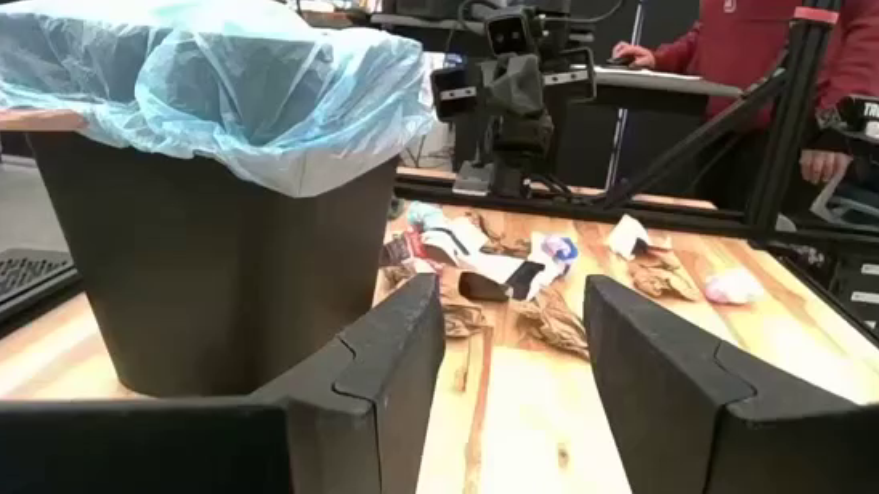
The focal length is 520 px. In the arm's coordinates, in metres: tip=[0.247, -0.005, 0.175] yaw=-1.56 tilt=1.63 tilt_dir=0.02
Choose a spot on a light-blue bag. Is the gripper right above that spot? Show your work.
Light-blue bag: pixel (210, 61)
Spot straight below the gripper: below the picture
Gap right in the picture: about -0.130 m
Gap up in the picture: about 0.137 m
Picture right, in the arm's axes = (cos(yaw), sin(yaw)) = (cos(-1.56), sin(-1.56)) = (0.011, -1.000)
Picture up, in the arm's axes = (-sin(yaw), cos(yaw)) = (1.000, 0.011)
Move = gap right * picture right + gap up * picture up = -0.130 * (0.011, -1.000) + 0.137 * (1.000, 0.011) = (0.136, 0.132) m
Target = tip + move = (0.247, -0.005) + (0.136, 0.132) = (0.383, 0.127) m
Distance to move = sqrt(0.136^2 + 0.132^2) = 0.190 m
Lined up (within 0.02 m)? 0.190 >= 0.02, so no
